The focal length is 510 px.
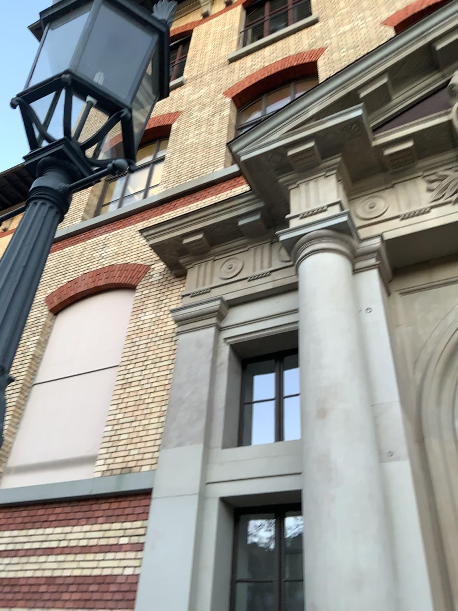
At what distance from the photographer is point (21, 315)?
1.34 meters

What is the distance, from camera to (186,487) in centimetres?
489

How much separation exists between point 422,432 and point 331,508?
1324mm

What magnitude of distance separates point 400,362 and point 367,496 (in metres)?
1.67

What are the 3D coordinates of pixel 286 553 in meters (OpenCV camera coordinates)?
(0.52, 2.29, 4.59)

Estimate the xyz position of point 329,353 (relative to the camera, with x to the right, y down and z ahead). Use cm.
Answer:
(84, 44, 420)

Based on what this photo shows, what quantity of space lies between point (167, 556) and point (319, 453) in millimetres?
1876

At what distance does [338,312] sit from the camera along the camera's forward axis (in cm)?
449

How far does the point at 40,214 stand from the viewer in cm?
153

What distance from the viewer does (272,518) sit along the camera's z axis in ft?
15.6

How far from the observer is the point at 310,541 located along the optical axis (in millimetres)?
3400

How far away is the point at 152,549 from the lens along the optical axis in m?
4.59

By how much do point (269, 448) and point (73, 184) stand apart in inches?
147

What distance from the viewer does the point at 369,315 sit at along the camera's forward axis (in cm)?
466

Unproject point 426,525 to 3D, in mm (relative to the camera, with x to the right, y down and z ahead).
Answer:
(1510, 1713, 3863)

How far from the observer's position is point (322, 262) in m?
4.89
